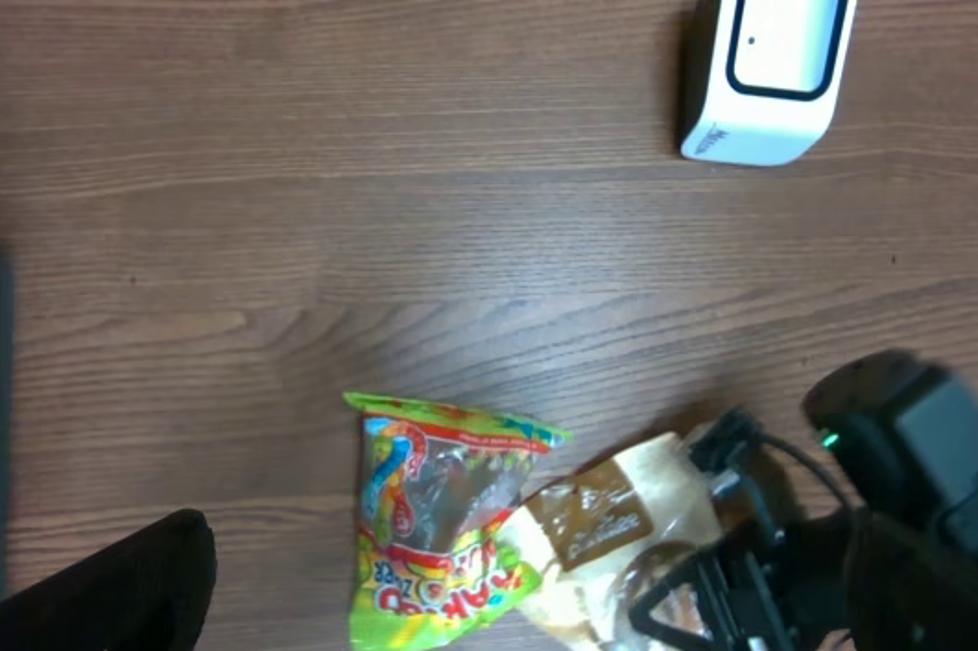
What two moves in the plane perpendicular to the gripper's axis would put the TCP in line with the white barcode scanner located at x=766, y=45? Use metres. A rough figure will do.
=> To line the gripper up with the white barcode scanner located at x=766, y=45 in its own frame, it should move 0.15 m right and 0.07 m up.
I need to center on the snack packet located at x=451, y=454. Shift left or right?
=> From the hand's current position, the snack packet located at x=451, y=454 is to the left.
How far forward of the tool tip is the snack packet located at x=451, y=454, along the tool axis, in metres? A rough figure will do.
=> The axial distance from the jaws to the snack packet located at x=451, y=454 is 0.23 m.
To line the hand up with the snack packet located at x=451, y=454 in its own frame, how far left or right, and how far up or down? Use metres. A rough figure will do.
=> The in-plane displacement from the gripper axis to the snack packet located at x=451, y=454 amounts to 0.04 m left and 0.16 m down.
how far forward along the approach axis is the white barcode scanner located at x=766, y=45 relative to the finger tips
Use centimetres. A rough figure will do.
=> The forward distance from the fingertips along the approach axis to the white barcode scanner located at x=766, y=45 is 35 cm.
